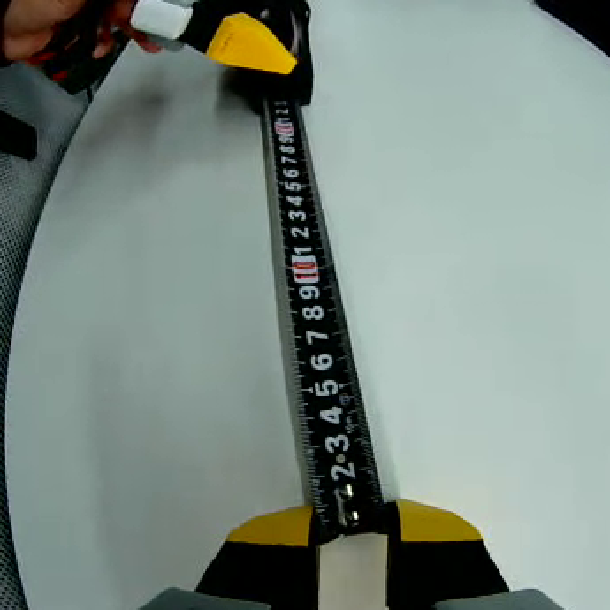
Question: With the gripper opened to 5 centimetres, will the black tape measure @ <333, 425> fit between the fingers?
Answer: yep

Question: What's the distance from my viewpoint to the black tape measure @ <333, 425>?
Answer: Its depth is about 0.116 metres.

